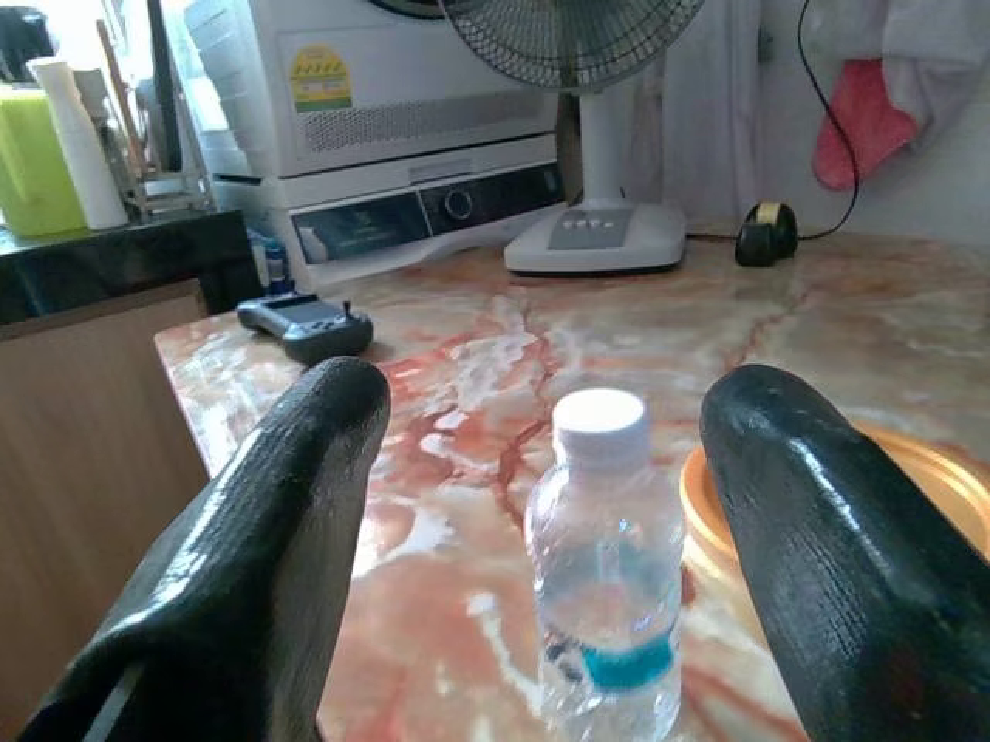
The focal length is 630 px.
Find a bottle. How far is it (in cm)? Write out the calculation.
Location: (604, 517)
Edge pixels: (534, 565), (679, 565)
Span in the image = 679 − 534 = 145 px
Physical span ≈ 4.8 cm
Distance = focal length × physical span ÷ span in the image = 630 × 4.8 ÷ 145 = 20.9 cm
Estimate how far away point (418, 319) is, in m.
0.73
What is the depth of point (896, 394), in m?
0.45
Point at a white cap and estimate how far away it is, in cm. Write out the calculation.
Location: (599, 424)
Edge pixels: (554, 428), (648, 428)
Span in the image = 648 − 554 = 94 px
Physical span ≈ 2.8 cm
Distance = focal length × physical span ÷ span in the image = 630 × 2.8 ÷ 94 = 18.8 cm
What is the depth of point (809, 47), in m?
0.90
